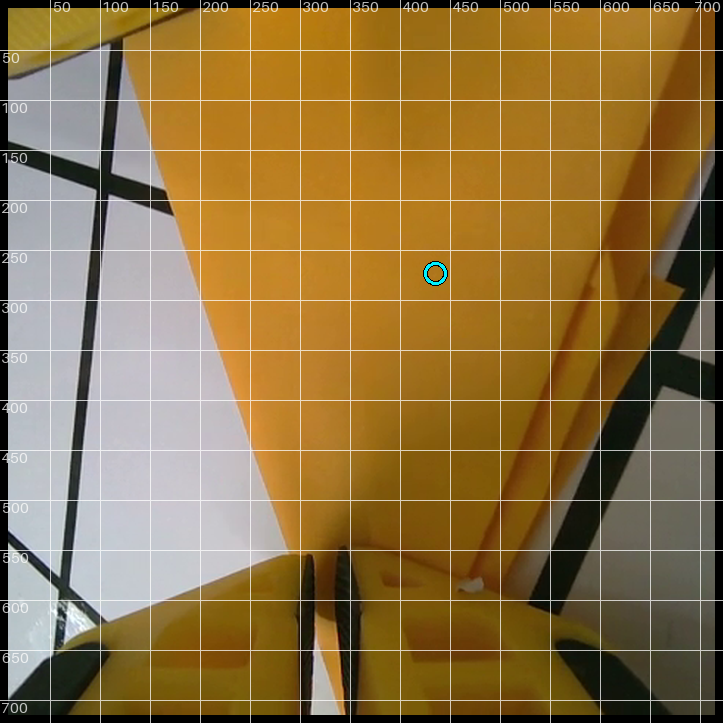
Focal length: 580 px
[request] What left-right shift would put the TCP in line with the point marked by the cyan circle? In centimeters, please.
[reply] Right: 1.4 cm
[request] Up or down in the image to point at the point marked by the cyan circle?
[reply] Up
